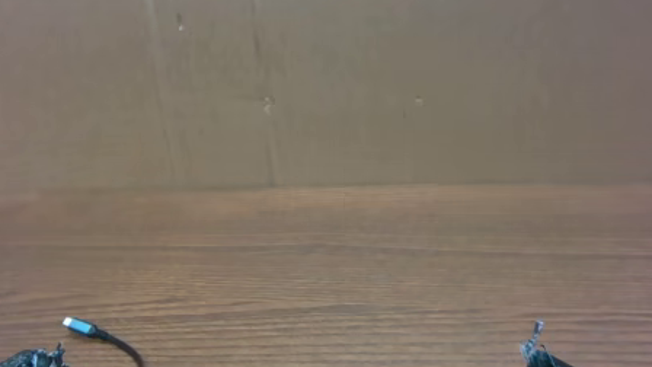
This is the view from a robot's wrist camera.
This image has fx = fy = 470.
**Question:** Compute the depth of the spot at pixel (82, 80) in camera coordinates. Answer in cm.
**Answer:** approximately 63.9 centimeters

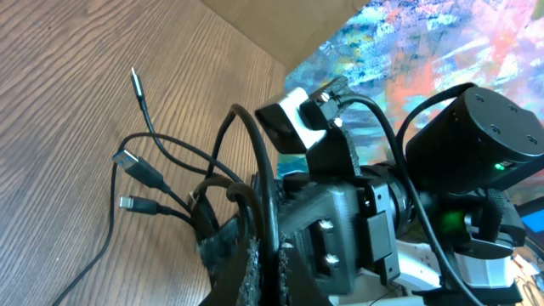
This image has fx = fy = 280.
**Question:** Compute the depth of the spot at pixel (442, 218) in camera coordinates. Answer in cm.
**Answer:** approximately 23.4 centimeters

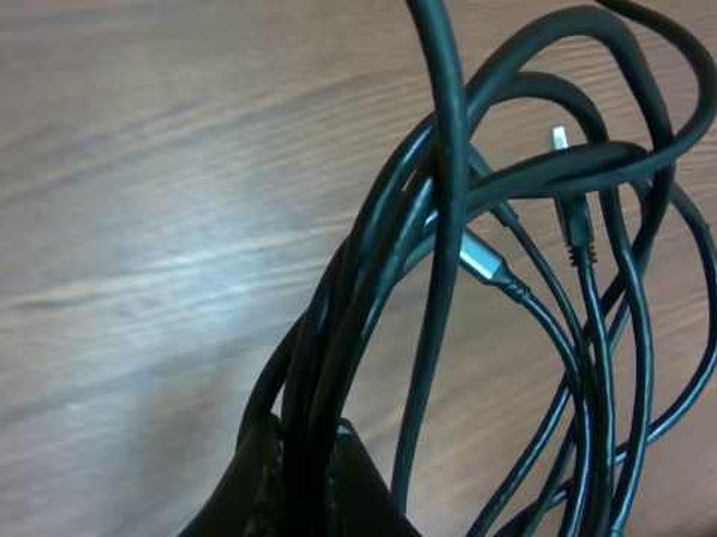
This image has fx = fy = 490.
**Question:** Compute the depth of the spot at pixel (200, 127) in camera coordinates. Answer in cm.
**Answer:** approximately 37.7 centimeters

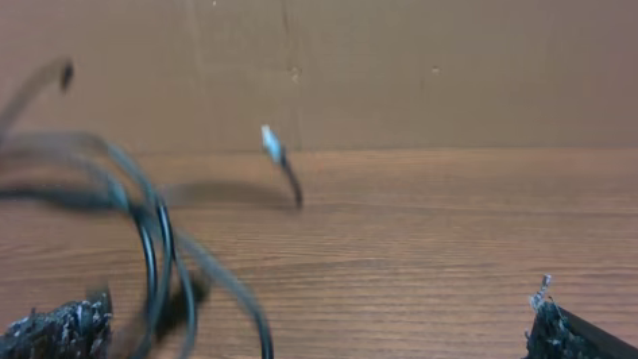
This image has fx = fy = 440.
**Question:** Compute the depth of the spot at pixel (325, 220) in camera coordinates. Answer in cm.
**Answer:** approximately 48.0 centimeters

